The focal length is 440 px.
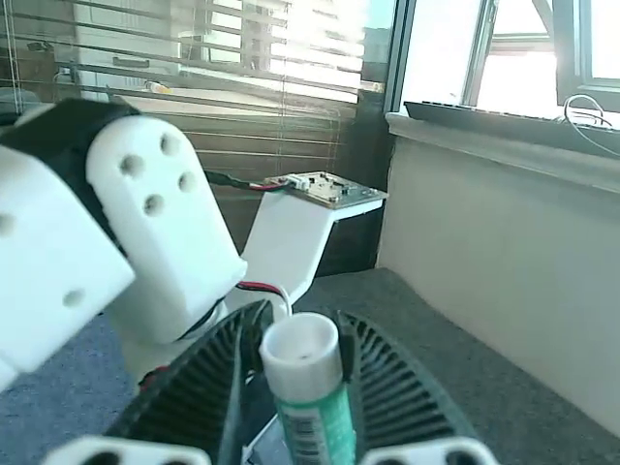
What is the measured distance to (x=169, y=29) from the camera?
550 millimetres

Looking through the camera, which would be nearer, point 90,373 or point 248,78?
point 90,373

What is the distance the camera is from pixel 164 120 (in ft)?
1.918

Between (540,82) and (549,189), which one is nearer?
(549,189)

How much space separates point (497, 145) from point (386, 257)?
313 mm

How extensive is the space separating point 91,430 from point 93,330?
170 mm

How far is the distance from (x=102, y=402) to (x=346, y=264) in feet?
1.499

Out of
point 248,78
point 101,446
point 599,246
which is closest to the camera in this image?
point 101,446

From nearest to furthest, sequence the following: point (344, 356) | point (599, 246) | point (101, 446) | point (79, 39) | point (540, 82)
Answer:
point (101, 446), point (344, 356), point (599, 246), point (79, 39), point (540, 82)

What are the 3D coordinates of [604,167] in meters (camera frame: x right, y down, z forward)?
(0.264, -0.061, 0.408)

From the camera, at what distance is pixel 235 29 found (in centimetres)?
58.9

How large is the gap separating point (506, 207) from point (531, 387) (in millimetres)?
214

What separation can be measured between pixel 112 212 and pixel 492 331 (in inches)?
22.49

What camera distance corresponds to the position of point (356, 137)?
2.366 ft

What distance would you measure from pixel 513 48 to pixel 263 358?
4.116 ft

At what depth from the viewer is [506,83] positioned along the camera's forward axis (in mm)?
1092

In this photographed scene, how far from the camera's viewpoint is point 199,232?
0.118 m

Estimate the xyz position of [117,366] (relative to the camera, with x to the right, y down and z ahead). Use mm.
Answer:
(-225, 148, 486)

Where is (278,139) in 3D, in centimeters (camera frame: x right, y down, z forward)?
(-6.5, -14.5, 67.1)

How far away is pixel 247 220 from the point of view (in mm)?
691

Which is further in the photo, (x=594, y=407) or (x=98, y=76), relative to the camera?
(x=98, y=76)

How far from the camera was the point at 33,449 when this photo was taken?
37.5cm

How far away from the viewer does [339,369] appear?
11.1cm
